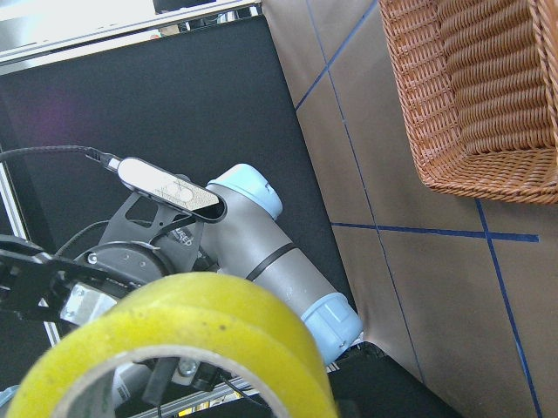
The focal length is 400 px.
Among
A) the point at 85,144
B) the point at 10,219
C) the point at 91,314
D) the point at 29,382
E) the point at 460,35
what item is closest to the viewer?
the point at 29,382

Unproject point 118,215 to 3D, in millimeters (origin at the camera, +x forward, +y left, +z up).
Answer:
(349, 140, -7)

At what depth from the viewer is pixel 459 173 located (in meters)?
0.519

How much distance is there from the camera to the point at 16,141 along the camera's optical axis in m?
1.229

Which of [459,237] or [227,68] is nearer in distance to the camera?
[459,237]

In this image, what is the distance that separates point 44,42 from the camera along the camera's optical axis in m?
1.205

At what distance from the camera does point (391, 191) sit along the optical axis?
2.699ft

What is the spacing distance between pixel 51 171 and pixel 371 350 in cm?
111.9

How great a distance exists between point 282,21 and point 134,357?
1.219m

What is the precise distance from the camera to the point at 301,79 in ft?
3.856

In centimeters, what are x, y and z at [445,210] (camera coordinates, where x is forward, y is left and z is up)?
(65.5, -26.8, -0.4)

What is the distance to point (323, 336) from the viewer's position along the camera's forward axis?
0.403 m

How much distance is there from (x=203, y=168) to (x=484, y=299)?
929mm

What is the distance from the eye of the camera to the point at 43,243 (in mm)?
1216

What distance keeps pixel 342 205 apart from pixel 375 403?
1.727 feet

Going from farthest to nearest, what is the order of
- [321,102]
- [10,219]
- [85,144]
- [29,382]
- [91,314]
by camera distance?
1. [85,144]
2. [10,219]
3. [321,102]
4. [91,314]
5. [29,382]

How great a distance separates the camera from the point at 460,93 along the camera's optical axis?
515 millimetres

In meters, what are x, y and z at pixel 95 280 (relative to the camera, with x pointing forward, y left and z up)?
(0.277, 0.127, -0.050)

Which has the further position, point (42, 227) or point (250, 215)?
point (42, 227)

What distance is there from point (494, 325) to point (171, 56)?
1169 mm

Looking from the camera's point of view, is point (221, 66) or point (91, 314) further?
point (221, 66)

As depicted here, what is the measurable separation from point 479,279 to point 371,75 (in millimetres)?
405

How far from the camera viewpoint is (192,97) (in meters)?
1.306
